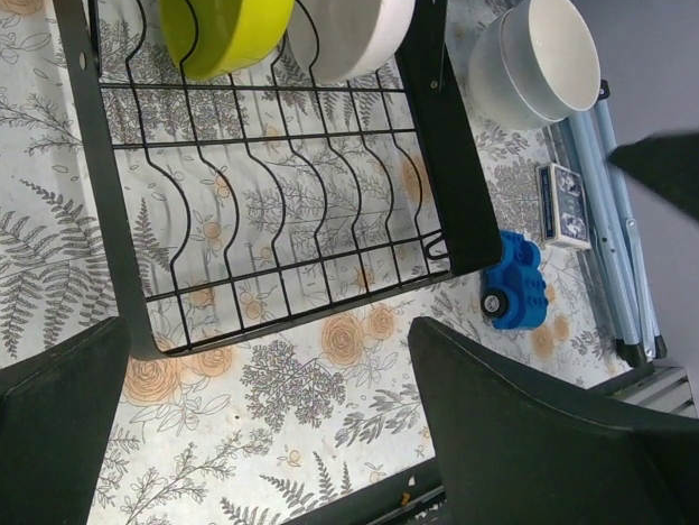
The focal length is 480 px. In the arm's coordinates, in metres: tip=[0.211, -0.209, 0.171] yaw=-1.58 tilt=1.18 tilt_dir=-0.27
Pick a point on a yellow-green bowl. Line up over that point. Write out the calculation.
Yellow-green bowl: pixel (242, 14)
Going straight down, the gripper lands at: (131, 347)
Error right in the image ≈ 0.017 m
Error up in the image ≈ 0.164 m
Image right, in the arm's axes = (cos(yaw), sin(yaw)) = (cos(-1.58), sin(-1.58)) = (-0.009, -1.000)
Image up, in the arm's axes = (-sin(yaw), cos(yaw)) = (1.000, -0.009)
Move = error right × image right + error up × image up = 0.017 × (-0.009, -1.000) + 0.164 × (1.000, -0.009) = (0.164, -0.018) m
New position = tip + move = (0.211, -0.209) + (0.164, -0.018) = (0.375, -0.227) m
Length of the move = √(0.164² + (-0.018)²) = 0.165 m
Lined up before moving (within 0.02 m)? 0.165 ≥ 0.02, so no
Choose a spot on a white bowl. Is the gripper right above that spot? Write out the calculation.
White bowl: pixel (495, 98)
Going straight down, the gripper lands at: (131, 347)
Error right in the image ≈ 0.316 m
Error up in the image ≈ 0.243 m
Image right, in the arm's axes = (cos(yaw), sin(yaw)) = (cos(-1.58), sin(-1.58)) = (-0.009, -1.000)
Image up, in the arm's axes = (-sin(yaw), cos(yaw)) = (1.000, -0.009)
Move = error right × image right + error up × image up = 0.316 × (-0.009, -1.000) + 0.243 × (1.000, -0.009) = (0.240, -0.318) m
New position = tip + move = (0.211, -0.209) + (0.240, -0.318) = (0.451, -0.527) m
Length of the move = √(0.240² + (-0.318)²) = 0.398 m
Lined up (within 0.02 m)? 0.398 ≥ 0.02, so no
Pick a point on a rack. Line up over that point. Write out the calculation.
Rack: pixel (291, 191)
Going straight down, the gripper lands at: (131, 347)
Error right in the image ≈ 0.111 m
Error up in the image ≈ 0.120 m
Image right, in the arm's axes = (cos(yaw), sin(yaw)) = (cos(-1.58), sin(-1.58)) = (-0.009, -1.000)
Image up, in the arm's axes = (-sin(yaw), cos(yaw)) = (1.000, -0.009)
Move = error right × image right + error up × image up = 0.111 × (-0.009, -1.000) + 0.120 × (1.000, -0.009) = (0.119, -0.112) m
New position = tip + move = (0.211, -0.209) + (0.119, -0.112) = (0.330, -0.321) m
Length of the move = √(0.119² + (-0.112)²) = 0.163 m
Lined up before moving (within 0.02 m)? 0.163 ≥ 0.02, so no
